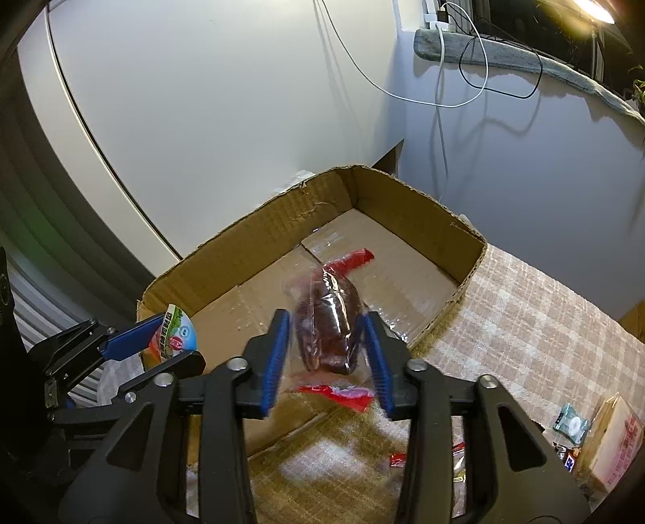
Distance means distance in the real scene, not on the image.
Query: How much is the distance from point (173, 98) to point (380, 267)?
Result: Around 28.1 centimeters.
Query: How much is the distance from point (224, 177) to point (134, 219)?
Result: Around 12.8 centimeters.
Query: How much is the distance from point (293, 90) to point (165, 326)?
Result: Around 33.9 centimeters.
